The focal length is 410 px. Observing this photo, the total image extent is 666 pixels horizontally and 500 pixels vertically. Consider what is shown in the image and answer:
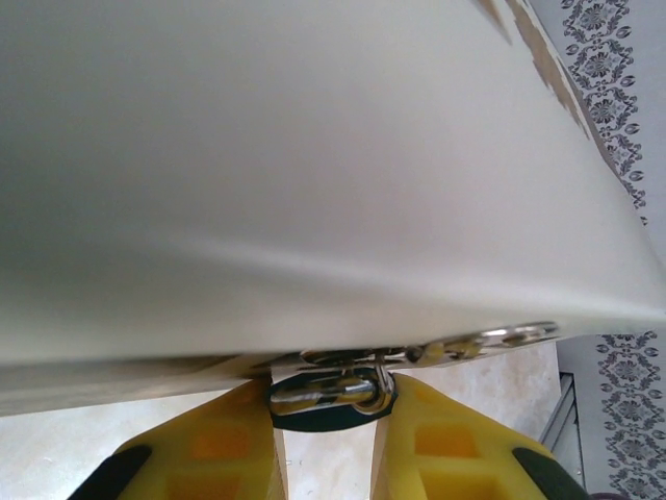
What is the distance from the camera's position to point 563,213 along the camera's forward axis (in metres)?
0.072

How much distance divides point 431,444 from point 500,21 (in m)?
0.077

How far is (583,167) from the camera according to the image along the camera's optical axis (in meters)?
0.082

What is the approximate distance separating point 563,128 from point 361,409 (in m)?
0.068

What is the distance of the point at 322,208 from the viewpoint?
0.043 metres

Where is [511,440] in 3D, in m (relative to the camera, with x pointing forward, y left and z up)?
(0.066, -0.030, -0.030)

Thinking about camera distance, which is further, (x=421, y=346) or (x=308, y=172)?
(x=421, y=346)

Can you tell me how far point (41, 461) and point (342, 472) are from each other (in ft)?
0.490

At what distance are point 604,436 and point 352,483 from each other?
56.3 centimetres

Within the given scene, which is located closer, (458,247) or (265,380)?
(458,247)

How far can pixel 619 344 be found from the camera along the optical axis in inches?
22.21

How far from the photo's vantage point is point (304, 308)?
0.046 metres

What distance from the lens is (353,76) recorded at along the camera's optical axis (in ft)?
0.161

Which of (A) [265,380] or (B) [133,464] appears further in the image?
(A) [265,380]

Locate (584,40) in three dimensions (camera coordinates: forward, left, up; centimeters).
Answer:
(53.0, -33.8, 27.9)

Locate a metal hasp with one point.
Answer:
(489,338)

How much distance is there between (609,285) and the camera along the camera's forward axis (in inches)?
3.08

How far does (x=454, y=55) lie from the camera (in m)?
0.062

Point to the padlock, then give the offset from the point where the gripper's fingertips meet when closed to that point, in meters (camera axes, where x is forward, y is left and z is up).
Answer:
[325, 399], offset (-0.021, 0.001, 0.008)
